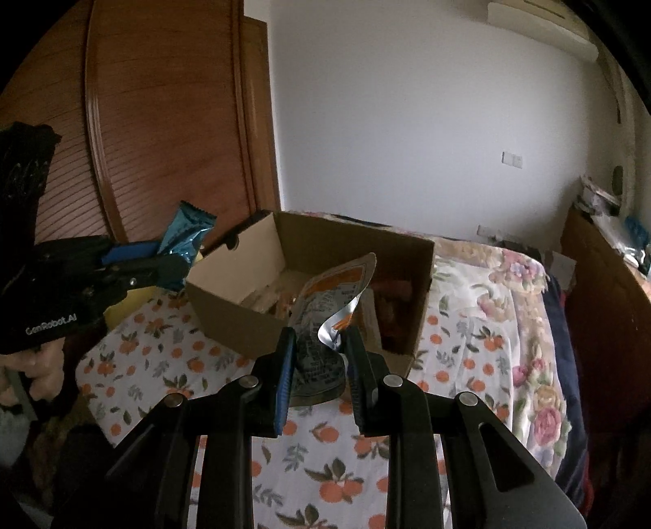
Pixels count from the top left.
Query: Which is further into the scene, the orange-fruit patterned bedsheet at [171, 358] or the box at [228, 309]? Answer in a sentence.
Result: Checking the orange-fruit patterned bedsheet at [171, 358] against the box at [228, 309], the farther from the camera turns out to be the orange-fruit patterned bedsheet.
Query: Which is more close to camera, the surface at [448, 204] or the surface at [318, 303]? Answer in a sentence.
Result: Of the surface at [448, 204] and the surface at [318, 303], nearest the camera position is the surface at [318, 303].
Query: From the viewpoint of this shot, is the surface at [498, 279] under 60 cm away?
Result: nope
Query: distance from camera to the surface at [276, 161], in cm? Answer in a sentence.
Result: From the look of it, the surface at [276, 161] is 210.3 cm from the camera.
